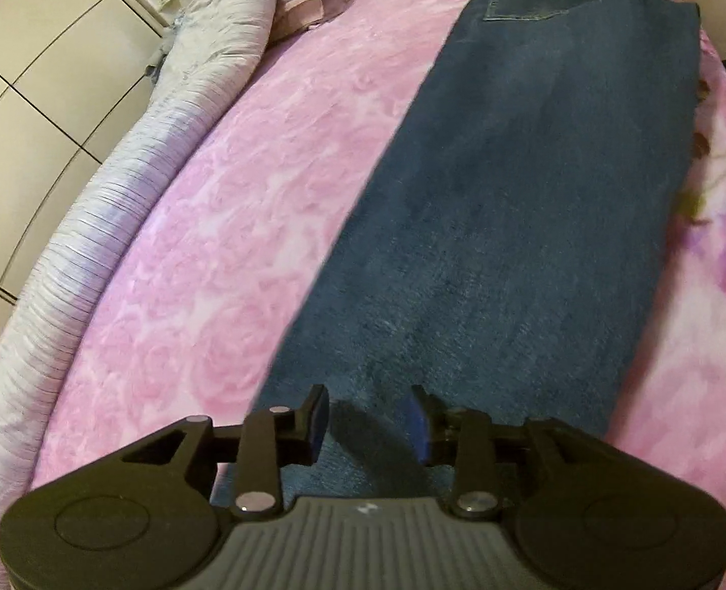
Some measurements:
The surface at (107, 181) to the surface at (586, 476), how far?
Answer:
approx. 84.4 cm
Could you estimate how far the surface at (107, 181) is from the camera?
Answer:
approx. 62.3 cm
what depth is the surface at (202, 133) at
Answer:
approx. 68.3 cm
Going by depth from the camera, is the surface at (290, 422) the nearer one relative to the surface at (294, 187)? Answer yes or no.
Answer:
yes
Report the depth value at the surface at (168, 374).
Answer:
approx. 32.4 cm
